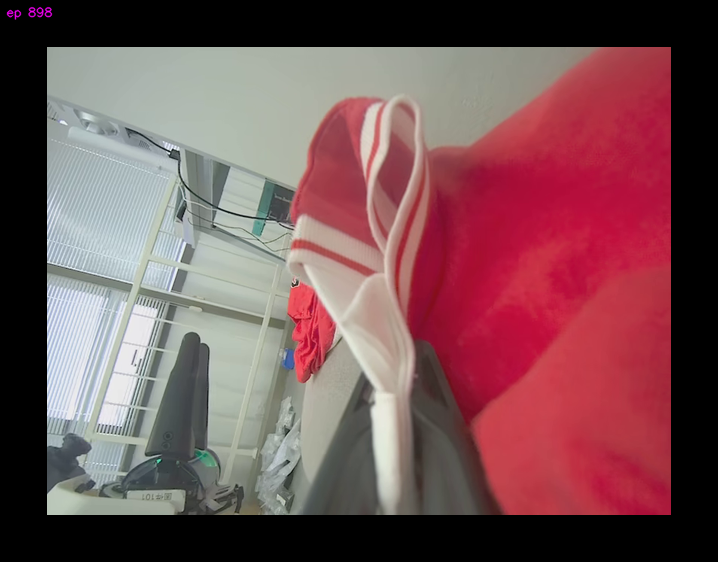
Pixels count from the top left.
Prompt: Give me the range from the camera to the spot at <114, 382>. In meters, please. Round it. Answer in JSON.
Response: {"estimate_m": 2.2}

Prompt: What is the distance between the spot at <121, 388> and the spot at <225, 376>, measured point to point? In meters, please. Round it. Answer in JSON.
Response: {"estimate_m": 0.5}

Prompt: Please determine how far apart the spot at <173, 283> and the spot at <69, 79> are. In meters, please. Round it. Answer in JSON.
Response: {"estimate_m": 1.6}

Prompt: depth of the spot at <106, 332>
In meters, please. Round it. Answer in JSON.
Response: {"estimate_m": 2.2}

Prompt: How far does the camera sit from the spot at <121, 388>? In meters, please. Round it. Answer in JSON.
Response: {"estimate_m": 2.2}

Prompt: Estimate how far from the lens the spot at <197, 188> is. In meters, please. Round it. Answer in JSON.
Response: {"estimate_m": 1.3}

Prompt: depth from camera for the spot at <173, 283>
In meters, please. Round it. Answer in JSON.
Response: {"estimate_m": 2.3}

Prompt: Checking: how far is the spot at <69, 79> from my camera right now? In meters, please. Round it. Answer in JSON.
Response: {"estimate_m": 0.9}

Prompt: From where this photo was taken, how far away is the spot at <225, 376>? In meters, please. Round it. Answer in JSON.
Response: {"estimate_m": 2.3}

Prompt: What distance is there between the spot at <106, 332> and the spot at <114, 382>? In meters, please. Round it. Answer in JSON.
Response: {"estimate_m": 0.3}

